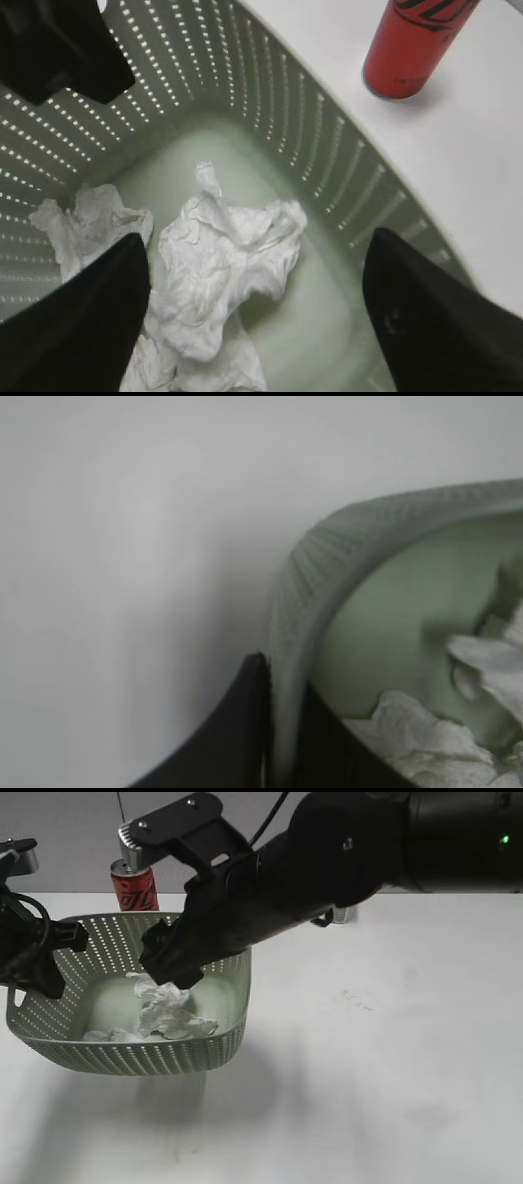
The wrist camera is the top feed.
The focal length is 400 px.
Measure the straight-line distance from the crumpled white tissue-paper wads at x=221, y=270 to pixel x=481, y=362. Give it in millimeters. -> 193 millimeters
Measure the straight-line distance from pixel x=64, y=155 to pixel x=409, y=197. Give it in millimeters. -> 233 millimeters
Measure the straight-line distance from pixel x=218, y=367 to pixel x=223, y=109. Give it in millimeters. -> 192 millimeters
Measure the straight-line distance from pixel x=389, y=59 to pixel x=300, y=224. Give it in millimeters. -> 141 millimeters
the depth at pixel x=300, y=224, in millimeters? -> 269 millimeters
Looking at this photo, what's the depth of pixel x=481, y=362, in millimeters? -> 65 millimeters
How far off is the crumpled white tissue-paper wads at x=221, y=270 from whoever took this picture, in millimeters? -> 246 millimeters
